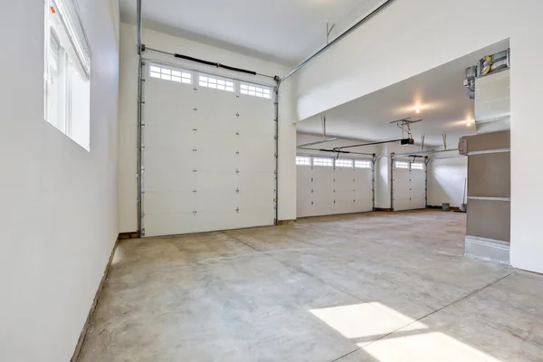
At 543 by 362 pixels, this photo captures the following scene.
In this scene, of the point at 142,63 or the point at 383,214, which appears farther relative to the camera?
the point at 383,214

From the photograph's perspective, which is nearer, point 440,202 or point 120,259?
point 120,259

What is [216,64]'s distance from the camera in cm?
582

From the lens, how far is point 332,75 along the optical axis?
5461 millimetres

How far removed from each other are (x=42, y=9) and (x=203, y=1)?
410 cm

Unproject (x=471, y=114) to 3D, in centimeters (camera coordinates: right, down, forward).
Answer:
(534, -178, 671)

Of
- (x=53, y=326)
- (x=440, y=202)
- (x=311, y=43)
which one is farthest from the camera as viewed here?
(x=440, y=202)

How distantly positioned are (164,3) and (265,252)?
4.69 meters

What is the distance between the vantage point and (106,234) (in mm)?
3045

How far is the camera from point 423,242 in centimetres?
480

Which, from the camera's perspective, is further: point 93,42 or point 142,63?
point 142,63

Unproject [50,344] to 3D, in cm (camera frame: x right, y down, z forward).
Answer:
(-96, 71, 109)

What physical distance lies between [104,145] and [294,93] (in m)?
5.15

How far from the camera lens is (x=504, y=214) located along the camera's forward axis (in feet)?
11.1

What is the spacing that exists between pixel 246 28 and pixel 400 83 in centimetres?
320

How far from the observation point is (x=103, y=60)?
281cm

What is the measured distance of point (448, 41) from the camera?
3498 millimetres

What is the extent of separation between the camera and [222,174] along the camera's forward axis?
6094 mm

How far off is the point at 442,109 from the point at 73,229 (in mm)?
7480

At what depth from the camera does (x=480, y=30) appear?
322 cm

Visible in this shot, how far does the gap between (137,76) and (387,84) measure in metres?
4.83

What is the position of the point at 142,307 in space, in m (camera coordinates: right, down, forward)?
(-1.14, 1.12, 2.22)

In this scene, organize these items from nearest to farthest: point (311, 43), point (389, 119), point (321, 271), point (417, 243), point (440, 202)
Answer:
point (321, 271), point (417, 243), point (311, 43), point (389, 119), point (440, 202)
